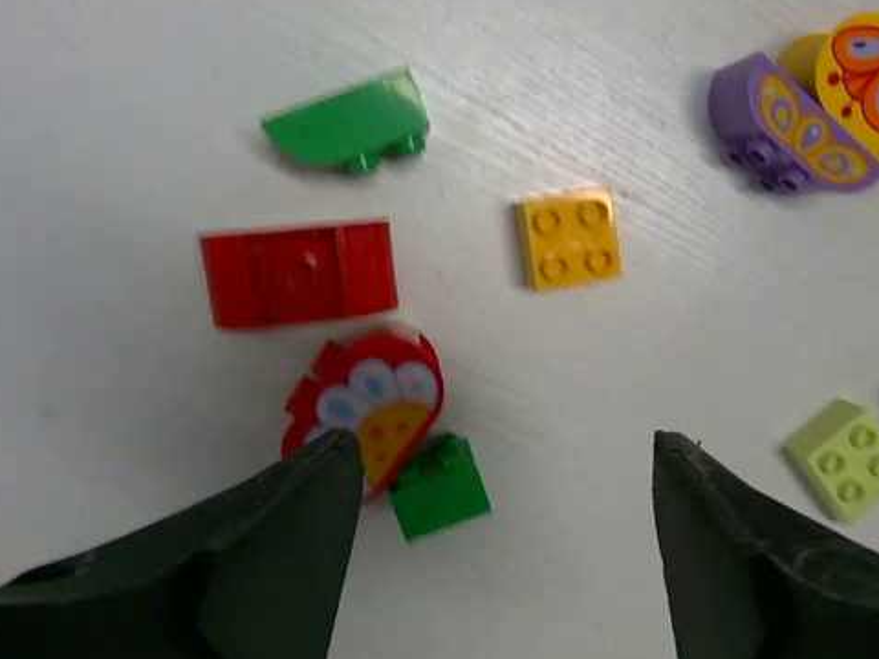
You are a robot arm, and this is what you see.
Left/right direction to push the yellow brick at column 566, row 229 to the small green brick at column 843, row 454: right.
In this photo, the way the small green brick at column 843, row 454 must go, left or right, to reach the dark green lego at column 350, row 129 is left.
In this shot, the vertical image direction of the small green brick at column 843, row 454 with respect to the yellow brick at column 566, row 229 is down.
